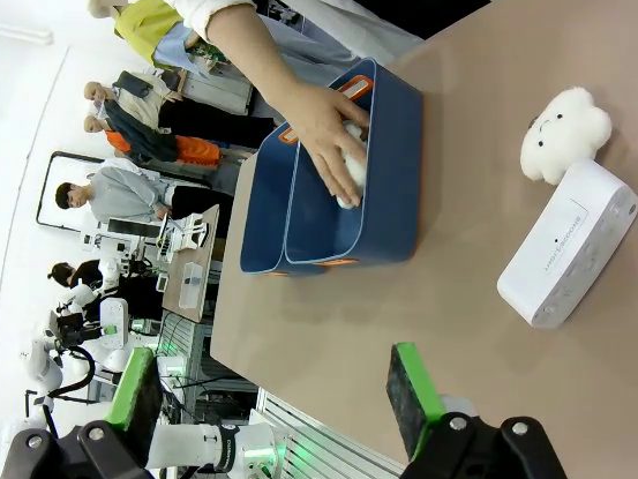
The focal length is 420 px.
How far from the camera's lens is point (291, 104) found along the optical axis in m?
0.573

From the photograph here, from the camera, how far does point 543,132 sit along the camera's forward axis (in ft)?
1.125

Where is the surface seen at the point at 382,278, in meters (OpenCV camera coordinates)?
(0.094, 0.058, 0.611)

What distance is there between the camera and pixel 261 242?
80.9cm

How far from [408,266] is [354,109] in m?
0.229

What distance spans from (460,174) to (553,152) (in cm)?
18.1

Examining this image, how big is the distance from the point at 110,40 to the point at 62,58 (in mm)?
523

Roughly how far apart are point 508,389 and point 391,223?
242mm

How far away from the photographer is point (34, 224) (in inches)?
119.82

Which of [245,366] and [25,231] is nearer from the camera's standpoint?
[245,366]

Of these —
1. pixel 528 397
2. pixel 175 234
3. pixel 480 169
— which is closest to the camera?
pixel 528 397

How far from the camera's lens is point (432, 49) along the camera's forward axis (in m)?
0.617

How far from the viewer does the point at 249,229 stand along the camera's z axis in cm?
80.1

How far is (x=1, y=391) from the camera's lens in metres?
2.685

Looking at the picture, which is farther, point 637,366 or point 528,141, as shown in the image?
point 528,141

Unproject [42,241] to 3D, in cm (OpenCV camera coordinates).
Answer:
(-239.2, 2.1, 306.7)

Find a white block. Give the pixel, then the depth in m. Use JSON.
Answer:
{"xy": [570, 242], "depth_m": 0.275}

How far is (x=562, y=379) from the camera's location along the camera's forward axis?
0.322 m
